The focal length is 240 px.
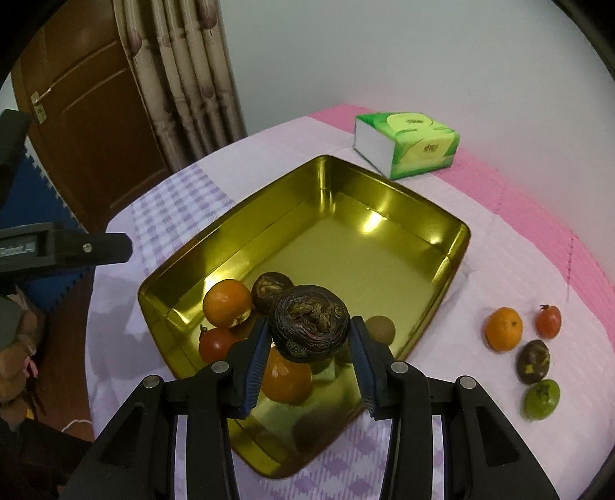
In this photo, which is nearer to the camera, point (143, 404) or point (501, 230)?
point (143, 404)

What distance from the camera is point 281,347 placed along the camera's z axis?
4.17 inches

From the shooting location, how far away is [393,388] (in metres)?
0.07

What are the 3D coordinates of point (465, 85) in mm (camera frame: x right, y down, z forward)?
(274, -306, 257)

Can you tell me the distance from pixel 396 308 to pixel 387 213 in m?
0.10

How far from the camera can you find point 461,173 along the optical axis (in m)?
0.30

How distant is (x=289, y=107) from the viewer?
26.85 inches

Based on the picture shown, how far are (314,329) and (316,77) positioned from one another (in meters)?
0.67

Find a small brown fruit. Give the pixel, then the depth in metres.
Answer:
(381, 329), 0.156 metres

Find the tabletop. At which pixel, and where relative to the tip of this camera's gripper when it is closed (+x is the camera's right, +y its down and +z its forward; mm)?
(500, 269), offset (207, -27, 67)

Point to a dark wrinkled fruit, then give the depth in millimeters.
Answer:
[309, 324], 105 millimeters

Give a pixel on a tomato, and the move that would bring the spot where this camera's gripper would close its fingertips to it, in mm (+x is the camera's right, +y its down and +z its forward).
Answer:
(217,343), offset (-65, 21, 21)

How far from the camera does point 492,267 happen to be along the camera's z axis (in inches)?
7.81

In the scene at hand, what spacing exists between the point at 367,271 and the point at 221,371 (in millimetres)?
161

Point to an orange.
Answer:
(227, 303)

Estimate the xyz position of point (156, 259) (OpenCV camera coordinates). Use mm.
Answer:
(-178, -1, 235)

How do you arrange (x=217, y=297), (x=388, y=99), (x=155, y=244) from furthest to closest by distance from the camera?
(x=388, y=99) > (x=155, y=244) > (x=217, y=297)

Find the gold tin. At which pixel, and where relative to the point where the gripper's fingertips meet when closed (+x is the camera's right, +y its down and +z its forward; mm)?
[384, 200], offset (76, -98, 98)

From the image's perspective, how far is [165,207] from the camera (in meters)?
0.29

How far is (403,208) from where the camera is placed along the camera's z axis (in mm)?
215

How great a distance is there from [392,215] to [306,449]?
8.89 inches

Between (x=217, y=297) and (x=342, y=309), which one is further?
(x=217, y=297)

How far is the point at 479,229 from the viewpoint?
23.0 centimetres
